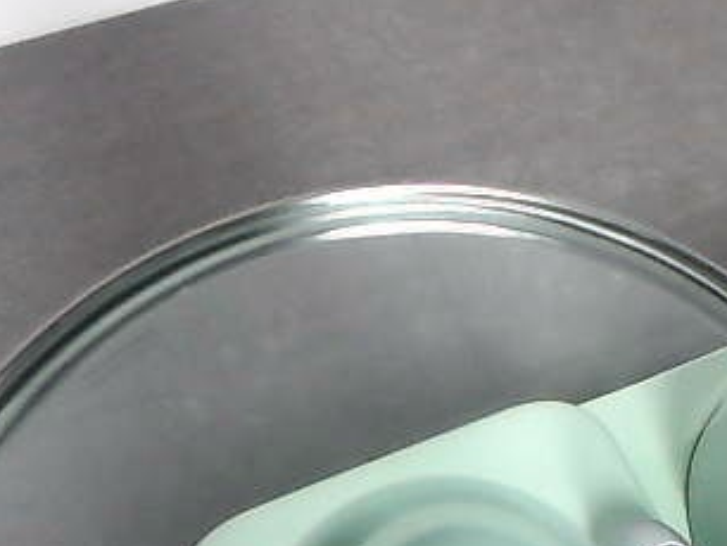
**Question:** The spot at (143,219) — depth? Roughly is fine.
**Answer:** 21in

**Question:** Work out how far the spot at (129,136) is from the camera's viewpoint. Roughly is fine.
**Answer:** 22in

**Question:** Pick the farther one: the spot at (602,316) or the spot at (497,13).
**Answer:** the spot at (497,13)

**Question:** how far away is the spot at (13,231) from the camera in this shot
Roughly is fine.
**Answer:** 21in

